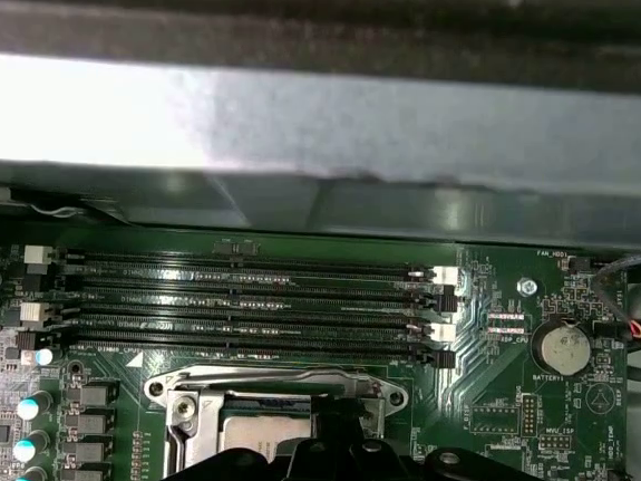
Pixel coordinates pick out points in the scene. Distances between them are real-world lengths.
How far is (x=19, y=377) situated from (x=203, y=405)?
0.241 feet

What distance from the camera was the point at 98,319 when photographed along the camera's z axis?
6.59 inches

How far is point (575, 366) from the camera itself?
0.174 meters

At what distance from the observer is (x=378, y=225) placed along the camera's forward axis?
155 mm

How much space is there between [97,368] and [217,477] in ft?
0.323

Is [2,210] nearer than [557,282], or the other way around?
[2,210]

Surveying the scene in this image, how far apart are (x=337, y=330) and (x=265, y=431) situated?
0.046 metres

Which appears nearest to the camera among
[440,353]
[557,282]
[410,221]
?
[410,221]

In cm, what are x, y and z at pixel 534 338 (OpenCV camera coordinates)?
(8.7, 4.0, 17.9)

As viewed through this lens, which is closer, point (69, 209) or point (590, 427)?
point (69, 209)

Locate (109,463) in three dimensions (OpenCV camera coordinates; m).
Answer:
(-0.081, 0.086, 0.166)

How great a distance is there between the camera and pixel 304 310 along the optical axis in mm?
173

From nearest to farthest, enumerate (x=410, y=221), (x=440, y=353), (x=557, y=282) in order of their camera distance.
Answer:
(x=410, y=221)
(x=440, y=353)
(x=557, y=282)

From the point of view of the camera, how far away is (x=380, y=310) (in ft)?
0.572

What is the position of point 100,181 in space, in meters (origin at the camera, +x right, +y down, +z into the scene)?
(-0.058, -0.016, 0.116)

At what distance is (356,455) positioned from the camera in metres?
0.108

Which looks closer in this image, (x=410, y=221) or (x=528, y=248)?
(x=410, y=221)

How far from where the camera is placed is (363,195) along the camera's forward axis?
3.87 inches

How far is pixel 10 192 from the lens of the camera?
0.133 m

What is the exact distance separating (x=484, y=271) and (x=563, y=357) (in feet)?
0.147

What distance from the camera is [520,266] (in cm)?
18.2

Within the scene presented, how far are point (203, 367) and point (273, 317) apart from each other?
33mm

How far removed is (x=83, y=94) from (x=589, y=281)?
0.664ft
